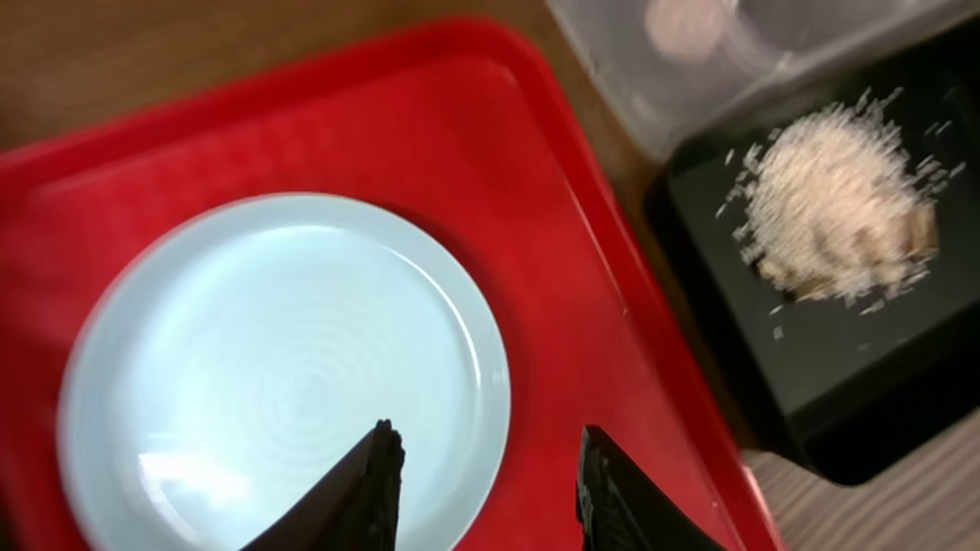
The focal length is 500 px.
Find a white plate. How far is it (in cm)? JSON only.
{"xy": [294, 326], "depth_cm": 23.5}
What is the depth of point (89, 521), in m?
0.204
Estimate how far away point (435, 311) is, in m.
0.245
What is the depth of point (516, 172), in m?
0.268
